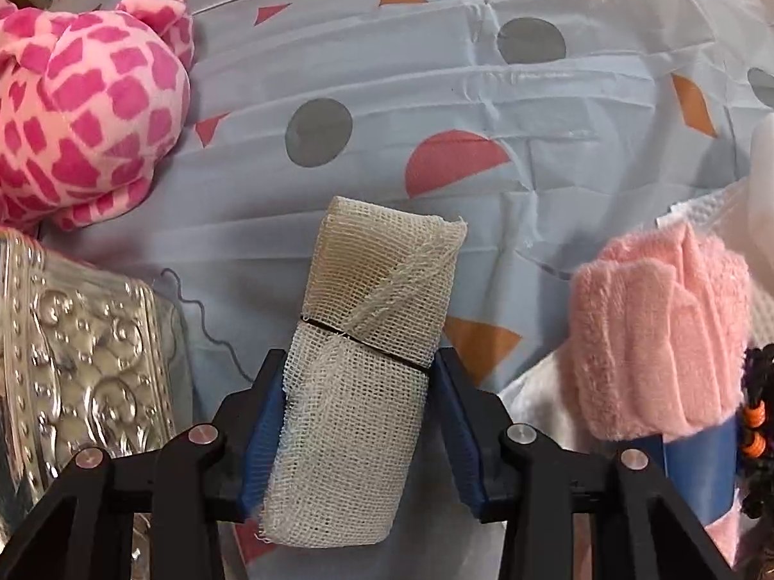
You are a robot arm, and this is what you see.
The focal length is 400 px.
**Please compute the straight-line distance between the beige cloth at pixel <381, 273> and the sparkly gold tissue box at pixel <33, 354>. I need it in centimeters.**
About 10 cm.

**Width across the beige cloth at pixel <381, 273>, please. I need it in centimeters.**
About 4 cm.

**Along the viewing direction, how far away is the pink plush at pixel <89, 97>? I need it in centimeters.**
About 11 cm.

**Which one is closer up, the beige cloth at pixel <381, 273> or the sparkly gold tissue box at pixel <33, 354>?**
The sparkly gold tissue box.

